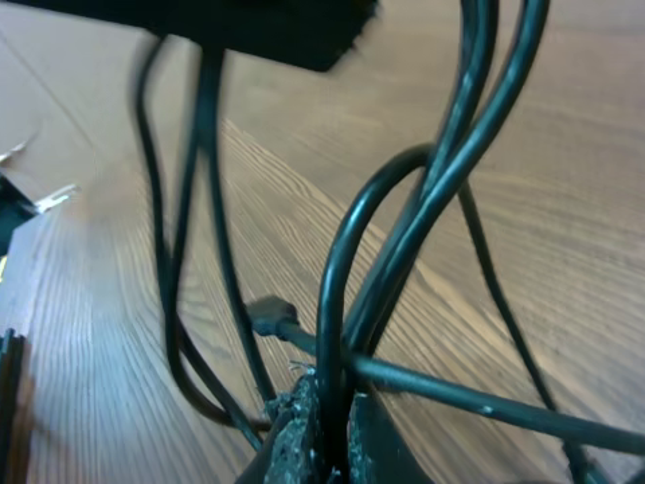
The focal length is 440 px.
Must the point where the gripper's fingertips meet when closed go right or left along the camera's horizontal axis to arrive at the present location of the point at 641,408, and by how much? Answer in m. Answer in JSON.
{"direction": "right", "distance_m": 0.154}

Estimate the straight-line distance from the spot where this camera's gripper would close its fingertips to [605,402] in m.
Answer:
0.192

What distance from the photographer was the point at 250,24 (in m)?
0.087

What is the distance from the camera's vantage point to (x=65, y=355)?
1.506 ft

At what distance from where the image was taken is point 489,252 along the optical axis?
0.318 m

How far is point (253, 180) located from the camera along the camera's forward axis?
568 millimetres

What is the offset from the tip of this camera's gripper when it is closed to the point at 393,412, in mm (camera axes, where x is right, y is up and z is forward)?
(38, -69, 169)

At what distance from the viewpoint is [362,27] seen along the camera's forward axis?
87 mm

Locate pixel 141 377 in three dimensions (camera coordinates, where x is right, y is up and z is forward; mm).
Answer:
(-155, -117, 384)

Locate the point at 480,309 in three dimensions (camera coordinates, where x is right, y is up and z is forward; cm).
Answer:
(10.6, -4.6, 28.8)

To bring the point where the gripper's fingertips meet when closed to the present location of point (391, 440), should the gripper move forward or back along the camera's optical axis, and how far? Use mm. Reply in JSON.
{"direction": "back", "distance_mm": 30}

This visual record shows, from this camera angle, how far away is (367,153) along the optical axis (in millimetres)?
499

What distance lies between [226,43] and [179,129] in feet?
2.712

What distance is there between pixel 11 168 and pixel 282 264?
2.179 feet

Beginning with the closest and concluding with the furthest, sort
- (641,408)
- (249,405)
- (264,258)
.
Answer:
(641,408) → (249,405) → (264,258)

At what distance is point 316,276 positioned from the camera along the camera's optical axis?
382mm

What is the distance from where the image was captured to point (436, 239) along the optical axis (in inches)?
13.92

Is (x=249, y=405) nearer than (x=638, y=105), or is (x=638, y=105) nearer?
(x=249, y=405)

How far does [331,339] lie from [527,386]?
20.0 cm

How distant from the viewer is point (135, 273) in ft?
1.712

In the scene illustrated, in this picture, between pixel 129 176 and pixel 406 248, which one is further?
pixel 129 176

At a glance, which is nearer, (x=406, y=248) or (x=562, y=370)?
(x=406, y=248)

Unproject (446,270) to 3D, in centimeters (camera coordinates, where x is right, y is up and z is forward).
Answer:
(9.4, -2.2, 32.5)

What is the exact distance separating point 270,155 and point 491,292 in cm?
39.6

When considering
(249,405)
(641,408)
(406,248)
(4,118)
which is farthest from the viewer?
(4,118)

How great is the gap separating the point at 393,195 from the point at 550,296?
18.4cm

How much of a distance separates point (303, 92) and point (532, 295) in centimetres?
56.5
